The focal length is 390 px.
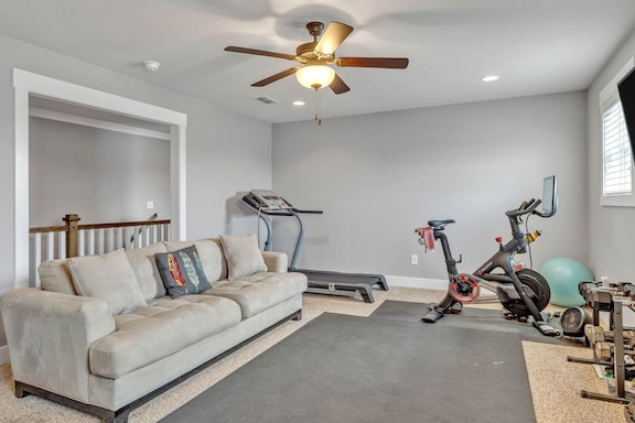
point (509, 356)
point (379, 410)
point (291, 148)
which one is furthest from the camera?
point (291, 148)

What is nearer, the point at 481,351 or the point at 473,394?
the point at 473,394

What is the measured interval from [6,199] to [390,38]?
3.17 meters

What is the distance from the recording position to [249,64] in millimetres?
3577

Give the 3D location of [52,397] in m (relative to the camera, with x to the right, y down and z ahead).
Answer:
(-1.54, 1.08, 2.35)

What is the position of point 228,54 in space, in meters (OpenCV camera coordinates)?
(-0.76, -1.34, 3.33)

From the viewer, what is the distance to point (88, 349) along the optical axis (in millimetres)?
2152

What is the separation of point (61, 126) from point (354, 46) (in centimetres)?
485

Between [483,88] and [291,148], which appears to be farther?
[291,148]

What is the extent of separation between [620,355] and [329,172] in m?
4.32

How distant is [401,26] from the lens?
2.79 meters

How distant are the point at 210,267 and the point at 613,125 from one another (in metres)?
3.98

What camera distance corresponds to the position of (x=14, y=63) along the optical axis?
307 centimetres

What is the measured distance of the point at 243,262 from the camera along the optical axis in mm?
3879

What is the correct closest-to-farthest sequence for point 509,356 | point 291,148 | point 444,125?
point 509,356 → point 444,125 → point 291,148

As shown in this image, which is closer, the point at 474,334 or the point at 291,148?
the point at 474,334

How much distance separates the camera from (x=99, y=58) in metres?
3.45

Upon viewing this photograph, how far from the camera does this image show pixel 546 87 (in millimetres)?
4351

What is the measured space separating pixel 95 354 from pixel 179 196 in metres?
2.71

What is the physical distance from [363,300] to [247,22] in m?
3.26

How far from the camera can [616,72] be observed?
3290mm

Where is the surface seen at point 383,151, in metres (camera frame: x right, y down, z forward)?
(0.95, -0.87, 5.61)

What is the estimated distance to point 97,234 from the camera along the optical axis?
465cm
